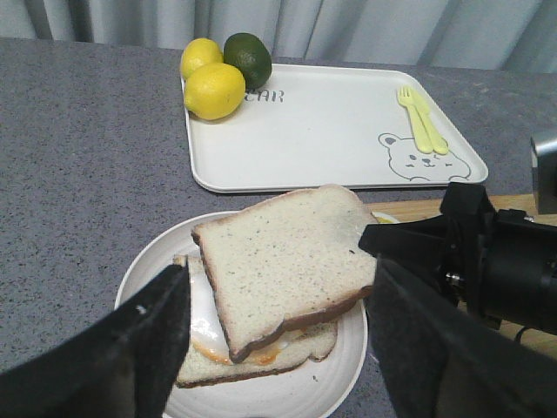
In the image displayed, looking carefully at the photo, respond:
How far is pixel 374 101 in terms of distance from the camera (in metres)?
0.642

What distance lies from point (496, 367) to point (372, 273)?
0.807 ft

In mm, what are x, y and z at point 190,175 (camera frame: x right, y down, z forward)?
(-97, -15, 466)

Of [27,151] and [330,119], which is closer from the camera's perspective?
[27,151]

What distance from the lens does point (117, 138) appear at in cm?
48.8

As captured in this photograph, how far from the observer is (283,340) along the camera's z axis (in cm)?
32.9

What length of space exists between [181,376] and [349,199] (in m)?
0.181

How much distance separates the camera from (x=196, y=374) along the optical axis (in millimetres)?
304

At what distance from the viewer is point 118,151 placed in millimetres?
473

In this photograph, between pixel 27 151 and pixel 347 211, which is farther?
pixel 27 151

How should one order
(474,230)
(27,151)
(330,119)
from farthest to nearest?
(330,119)
(27,151)
(474,230)

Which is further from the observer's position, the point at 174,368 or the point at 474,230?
the point at 474,230

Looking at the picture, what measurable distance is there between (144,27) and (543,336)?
2.123 ft

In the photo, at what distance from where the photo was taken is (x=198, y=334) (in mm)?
316

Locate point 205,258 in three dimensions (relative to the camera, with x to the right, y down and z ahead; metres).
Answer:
(-0.055, 0.051, 0.319)

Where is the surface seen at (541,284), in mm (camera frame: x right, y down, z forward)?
(143, 52, 235)

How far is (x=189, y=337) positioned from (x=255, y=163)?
39.1 cm

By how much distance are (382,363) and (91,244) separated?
340mm

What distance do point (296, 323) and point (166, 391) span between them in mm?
213

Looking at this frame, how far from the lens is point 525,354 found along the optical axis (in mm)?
70

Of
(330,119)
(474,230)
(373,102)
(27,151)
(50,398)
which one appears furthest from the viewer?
(373,102)

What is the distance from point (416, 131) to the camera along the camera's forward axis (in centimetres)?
59.4

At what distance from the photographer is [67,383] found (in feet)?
0.206
